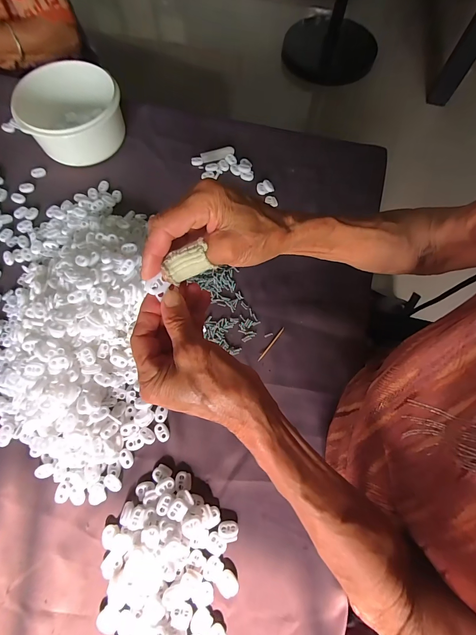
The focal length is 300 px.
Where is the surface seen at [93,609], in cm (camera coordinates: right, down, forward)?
(-15.2, 30.7, 31.6)

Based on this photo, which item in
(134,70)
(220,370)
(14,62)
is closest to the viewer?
(220,370)

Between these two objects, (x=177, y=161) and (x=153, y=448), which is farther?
(x=177, y=161)

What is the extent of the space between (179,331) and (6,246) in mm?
406

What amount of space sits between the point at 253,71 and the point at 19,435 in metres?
2.261

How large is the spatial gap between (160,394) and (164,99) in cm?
224.2

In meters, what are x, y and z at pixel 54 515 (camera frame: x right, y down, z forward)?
(-0.210, 0.225, 0.341)

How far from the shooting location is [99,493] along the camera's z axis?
0.347 metres

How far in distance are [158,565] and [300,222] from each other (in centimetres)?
37.3

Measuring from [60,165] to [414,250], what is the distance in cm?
55.4

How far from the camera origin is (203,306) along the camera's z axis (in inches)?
10.24

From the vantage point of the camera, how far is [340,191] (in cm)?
51.1

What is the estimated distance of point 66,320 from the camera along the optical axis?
35.8 cm

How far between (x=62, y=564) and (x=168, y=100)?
2281 millimetres

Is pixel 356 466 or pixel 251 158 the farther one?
pixel 251 158

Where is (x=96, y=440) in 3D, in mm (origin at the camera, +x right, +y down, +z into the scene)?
(-166, 144, 351)

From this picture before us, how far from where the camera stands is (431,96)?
130.9cm

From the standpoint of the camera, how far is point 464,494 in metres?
0.209

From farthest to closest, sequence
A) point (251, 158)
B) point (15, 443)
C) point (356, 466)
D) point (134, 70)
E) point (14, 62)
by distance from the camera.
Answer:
point (134, 70), point (14, 62), point (251, 158), point (15, 443), point (356, 466)

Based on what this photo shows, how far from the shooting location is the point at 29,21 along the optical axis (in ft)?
1.842

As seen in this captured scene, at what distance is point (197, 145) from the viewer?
0.532 meters

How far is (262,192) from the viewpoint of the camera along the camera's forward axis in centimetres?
50.2

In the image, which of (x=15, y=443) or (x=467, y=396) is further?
(x=15, y=443)
